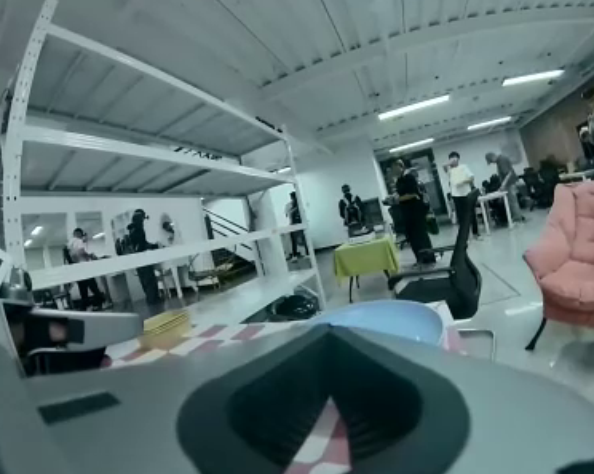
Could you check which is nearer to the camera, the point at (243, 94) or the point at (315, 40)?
The point at (315, 40) is nearer the lens.
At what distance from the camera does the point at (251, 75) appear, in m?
I'd estimate 2.52 m.
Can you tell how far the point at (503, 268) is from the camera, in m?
The camera is 2.08 m from the point at (503, 268).
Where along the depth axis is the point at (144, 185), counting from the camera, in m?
That's 1.36 m.
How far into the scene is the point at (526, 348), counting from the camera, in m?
It's roughly 0.96 m from the lens.
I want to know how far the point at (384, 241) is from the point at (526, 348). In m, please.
Roughly 1.68 m.
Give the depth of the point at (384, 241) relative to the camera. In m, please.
I'd say 2.48 m.
